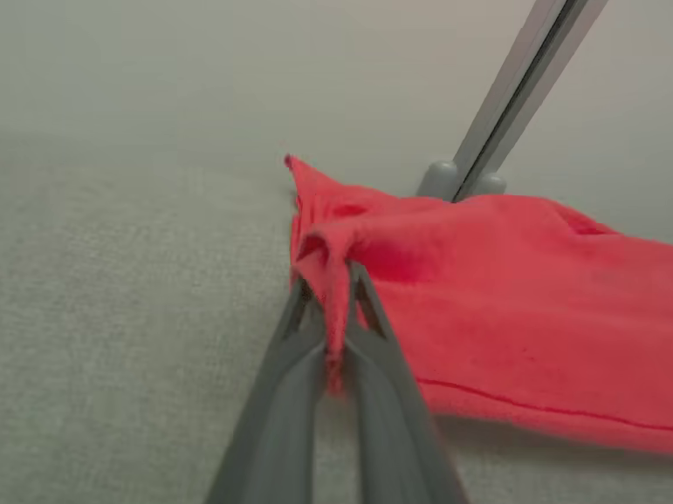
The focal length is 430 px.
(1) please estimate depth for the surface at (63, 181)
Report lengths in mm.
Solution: 249mm
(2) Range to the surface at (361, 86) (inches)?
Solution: 20.1in
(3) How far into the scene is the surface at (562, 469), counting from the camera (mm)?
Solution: 187mm
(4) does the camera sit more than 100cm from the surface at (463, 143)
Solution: No
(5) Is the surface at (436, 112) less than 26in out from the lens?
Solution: Yes
